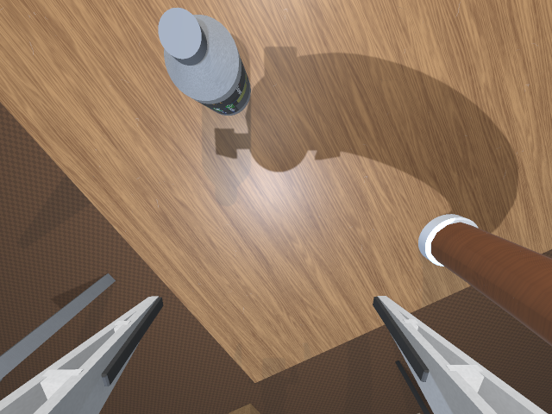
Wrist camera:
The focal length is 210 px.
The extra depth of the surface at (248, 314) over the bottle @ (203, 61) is 24 centimetres.
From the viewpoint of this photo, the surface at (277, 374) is 155 centimetres away.
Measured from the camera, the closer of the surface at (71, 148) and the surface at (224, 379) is the surface at (71, 148).
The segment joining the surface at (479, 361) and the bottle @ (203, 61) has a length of 246 centimetres.
